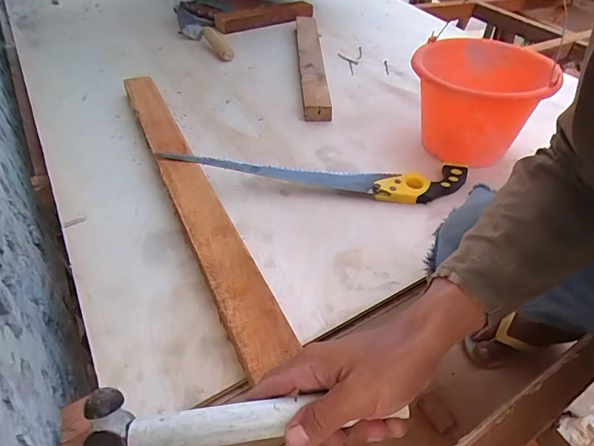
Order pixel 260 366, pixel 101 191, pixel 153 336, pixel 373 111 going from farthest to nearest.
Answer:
pixel 373 111 → pixel 101 191 → pixel 153 336 → pixel 260 366

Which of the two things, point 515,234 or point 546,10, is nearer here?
point 515,234

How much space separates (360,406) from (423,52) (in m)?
0.642

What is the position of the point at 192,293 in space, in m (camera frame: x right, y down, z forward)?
(-0.130, 0.089, 0.518)

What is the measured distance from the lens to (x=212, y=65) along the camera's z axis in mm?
955

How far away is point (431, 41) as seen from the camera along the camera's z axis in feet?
2.356

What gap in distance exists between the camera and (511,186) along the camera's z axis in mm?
351

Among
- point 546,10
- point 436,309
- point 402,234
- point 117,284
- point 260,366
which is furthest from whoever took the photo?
point 546,10

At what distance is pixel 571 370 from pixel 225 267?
433 millimetres

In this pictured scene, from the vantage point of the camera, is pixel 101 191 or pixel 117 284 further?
pixel 101 191

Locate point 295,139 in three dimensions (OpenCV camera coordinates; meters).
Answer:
(-0.001, -0.159, 0.763)

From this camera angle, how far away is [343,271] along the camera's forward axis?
0.522 metres

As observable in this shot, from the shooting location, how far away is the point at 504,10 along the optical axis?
5.615ft

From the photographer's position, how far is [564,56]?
1.330 m

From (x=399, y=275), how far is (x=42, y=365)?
0.435 meters

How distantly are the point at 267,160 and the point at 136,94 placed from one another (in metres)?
0.280

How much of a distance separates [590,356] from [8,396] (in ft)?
1.989

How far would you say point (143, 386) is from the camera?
0.428m

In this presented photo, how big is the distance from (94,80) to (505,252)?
89.9 cm

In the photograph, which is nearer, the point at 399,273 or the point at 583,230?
the point at 583,230

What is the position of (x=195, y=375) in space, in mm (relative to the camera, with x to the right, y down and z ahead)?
(-104, 160, 428)

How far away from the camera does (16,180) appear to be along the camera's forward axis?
2.379ft

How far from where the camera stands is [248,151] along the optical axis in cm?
75.8
